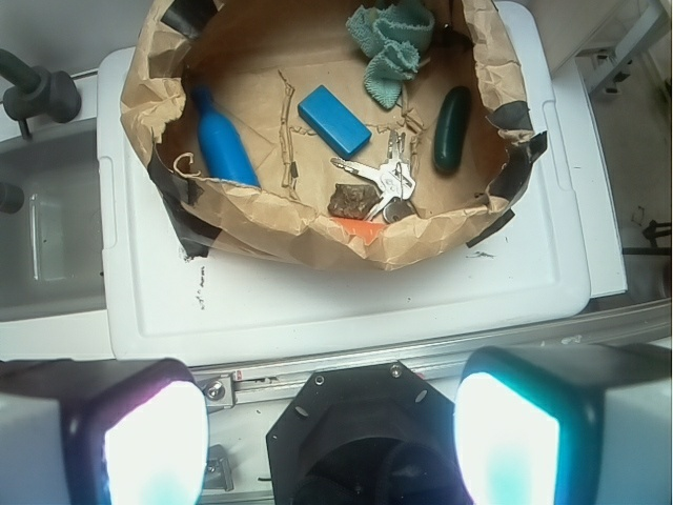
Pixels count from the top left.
distance the cloth at 389,44 to the spot at pixel 96,257	0.310 m
the cloth at 389,44 depth from viewpoint	0.259 m
camera range to the spot at pixel 334,335	0.289 m
the spot at pixel 95,225 z distance from camera	0.313 m
3D dist the spot at pixel 261,282 to the spot at pixel 334,335	0.076 m
